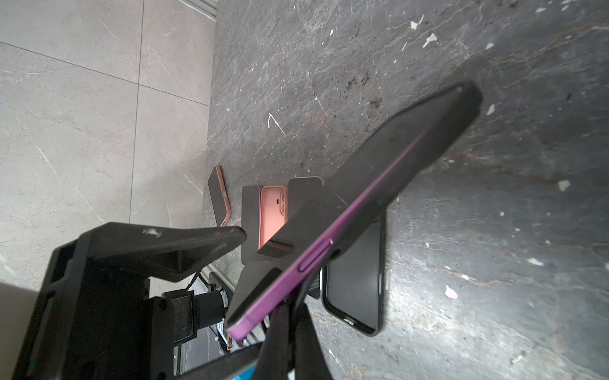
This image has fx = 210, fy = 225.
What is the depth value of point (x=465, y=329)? It's roughly 16.1 centimetres from the lens.
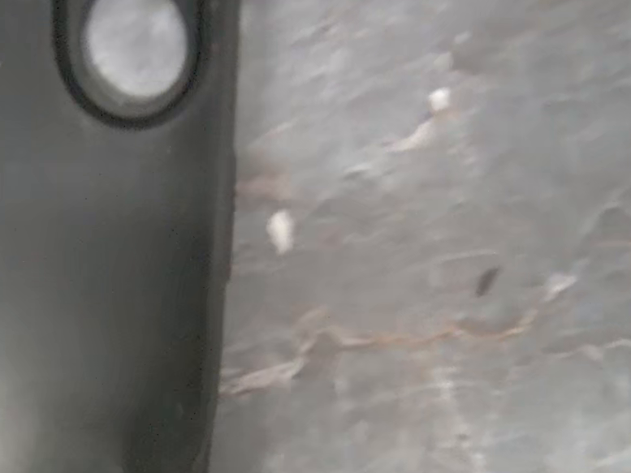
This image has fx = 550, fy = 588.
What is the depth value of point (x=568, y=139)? It's roughly 11.2 centimetres from the lens.
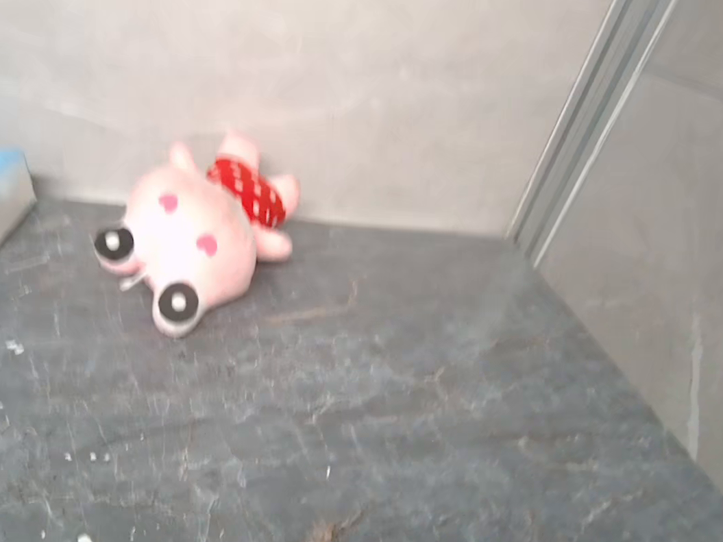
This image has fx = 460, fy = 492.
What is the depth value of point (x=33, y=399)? It's roughly 24.8 centimetres from the lens.
